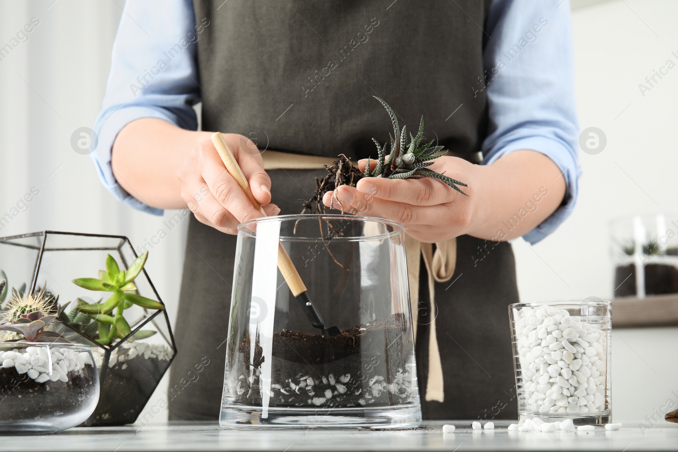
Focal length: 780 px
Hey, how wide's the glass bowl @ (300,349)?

19.1 cm

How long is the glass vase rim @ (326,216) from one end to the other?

15.4 cm

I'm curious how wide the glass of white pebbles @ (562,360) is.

9.4 cm

